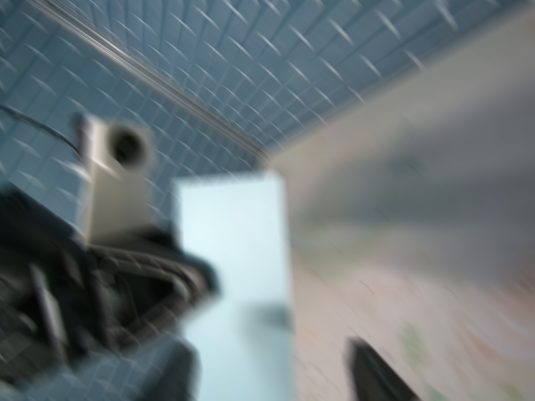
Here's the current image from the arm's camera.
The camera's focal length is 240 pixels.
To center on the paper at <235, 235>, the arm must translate left.
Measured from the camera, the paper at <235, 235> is 11.8 centimeters away.
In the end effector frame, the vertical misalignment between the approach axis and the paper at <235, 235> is 2.7 centimeters up.
